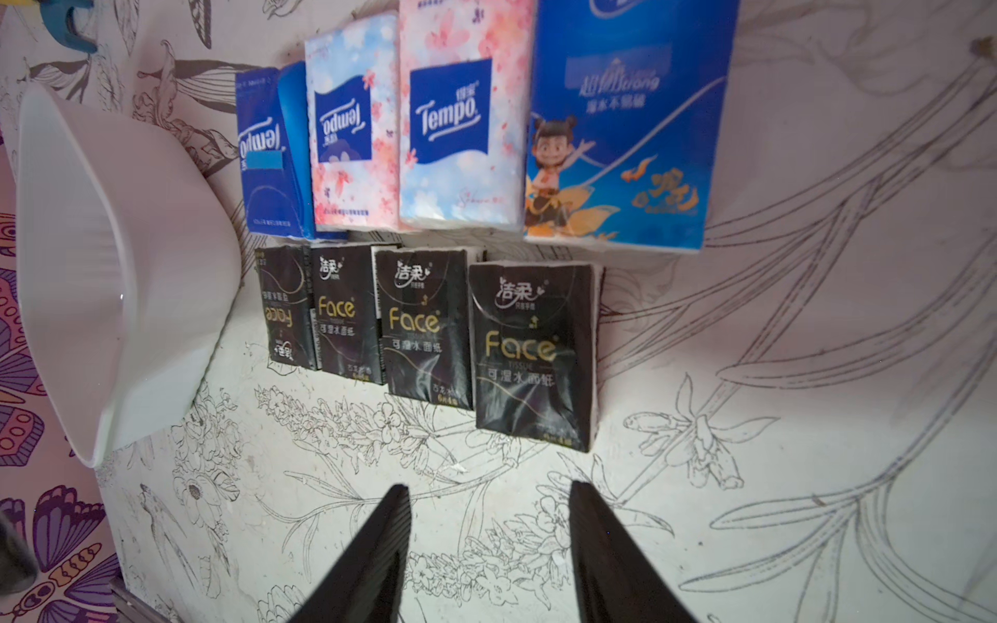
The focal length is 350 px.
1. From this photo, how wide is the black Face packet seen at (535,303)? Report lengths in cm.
About 4.5 cm.
